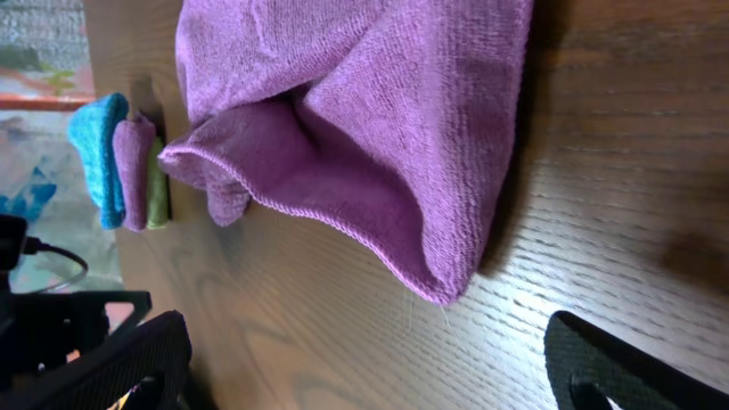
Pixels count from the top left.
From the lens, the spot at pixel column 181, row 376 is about 3.8 inches away.
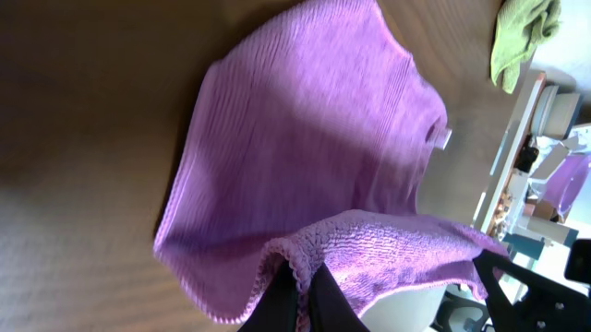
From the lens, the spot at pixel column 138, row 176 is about 4.6 inches away.
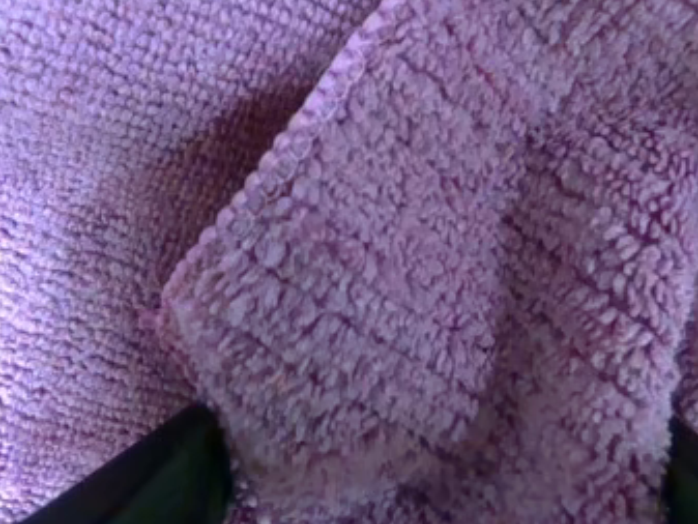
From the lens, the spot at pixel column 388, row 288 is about 3.4 inches away.
